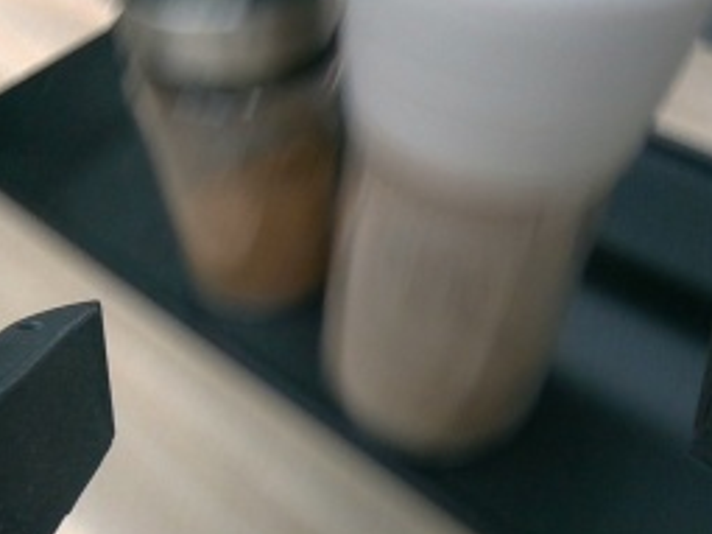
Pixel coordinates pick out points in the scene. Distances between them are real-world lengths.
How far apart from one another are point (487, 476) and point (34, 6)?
40.6 cm

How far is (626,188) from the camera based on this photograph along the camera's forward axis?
0.309m

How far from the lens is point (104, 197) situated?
0.980ft

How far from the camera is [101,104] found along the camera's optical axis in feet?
1.122

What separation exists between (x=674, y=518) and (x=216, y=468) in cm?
16.8

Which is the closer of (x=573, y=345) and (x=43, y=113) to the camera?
(x=573, y=345)

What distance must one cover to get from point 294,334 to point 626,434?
137 mm

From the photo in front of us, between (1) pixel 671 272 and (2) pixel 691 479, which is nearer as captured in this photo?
(2) pixel 691 479

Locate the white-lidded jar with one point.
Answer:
[495,199]

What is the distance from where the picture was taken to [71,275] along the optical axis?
0.270 metres

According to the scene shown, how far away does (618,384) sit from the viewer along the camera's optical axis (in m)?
0.241

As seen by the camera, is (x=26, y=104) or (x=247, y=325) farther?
(x=26, y=104)

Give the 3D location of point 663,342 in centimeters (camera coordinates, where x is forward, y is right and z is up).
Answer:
(25.3, 12.8, -3.2)

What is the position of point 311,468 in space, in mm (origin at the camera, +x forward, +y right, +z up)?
(234, -17, -78)

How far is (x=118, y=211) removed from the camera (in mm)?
293

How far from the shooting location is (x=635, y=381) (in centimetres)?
24.1

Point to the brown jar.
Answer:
(235, 143)

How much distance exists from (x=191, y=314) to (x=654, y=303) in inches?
7.99

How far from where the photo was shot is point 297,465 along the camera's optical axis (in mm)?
235
